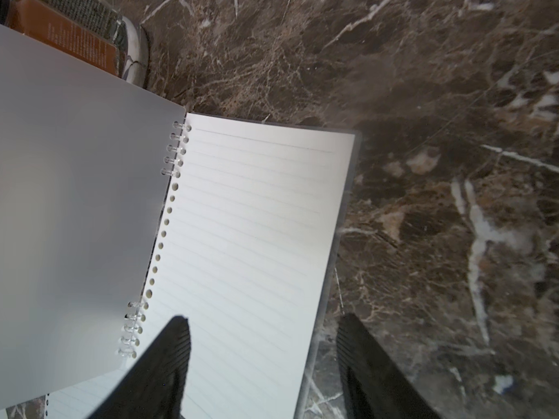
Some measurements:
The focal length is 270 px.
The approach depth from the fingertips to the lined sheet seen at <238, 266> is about 0.087 meters.
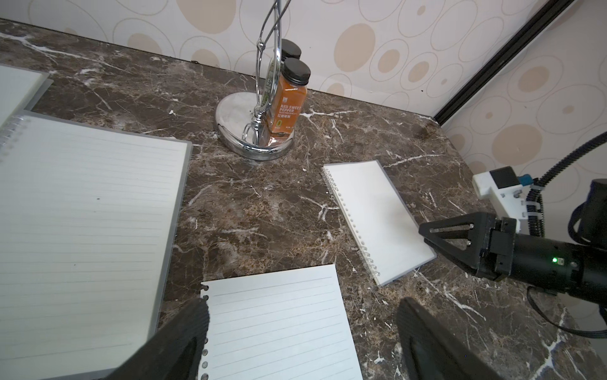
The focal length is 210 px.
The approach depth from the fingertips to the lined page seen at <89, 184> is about 0.162 meters.
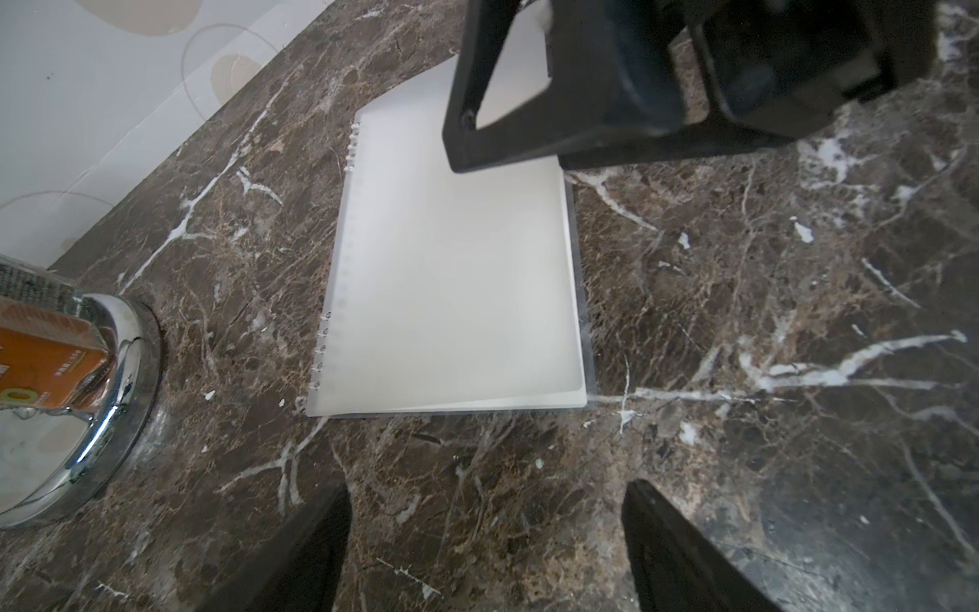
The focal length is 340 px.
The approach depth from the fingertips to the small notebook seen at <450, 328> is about 0.107 meters.
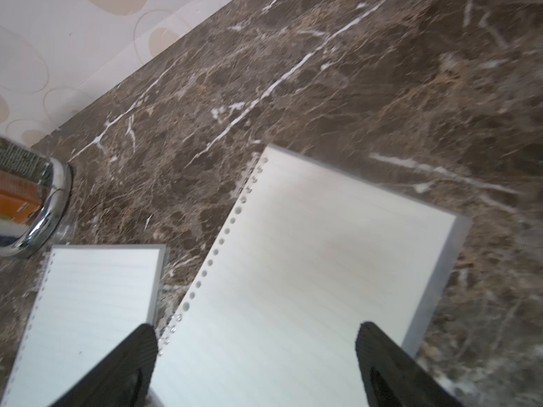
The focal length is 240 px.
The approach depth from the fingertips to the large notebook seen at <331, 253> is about 0.071 meters.
